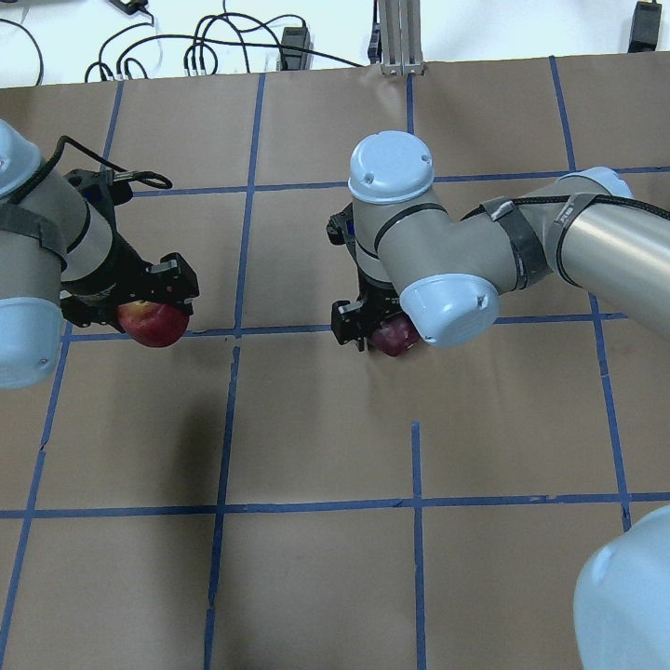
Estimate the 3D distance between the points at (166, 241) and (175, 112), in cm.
25.3
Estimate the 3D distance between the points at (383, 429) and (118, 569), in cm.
35.6
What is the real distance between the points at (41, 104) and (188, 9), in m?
0.37
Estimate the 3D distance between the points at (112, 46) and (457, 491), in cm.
105.3
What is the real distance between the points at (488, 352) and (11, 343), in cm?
56.9
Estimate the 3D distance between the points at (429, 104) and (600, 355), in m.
0.49
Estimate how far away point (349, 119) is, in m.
1.04
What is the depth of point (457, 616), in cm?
72.9
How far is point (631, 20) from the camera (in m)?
1.20
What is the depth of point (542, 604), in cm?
73.4
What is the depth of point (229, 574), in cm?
76.5
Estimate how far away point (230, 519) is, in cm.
79.1
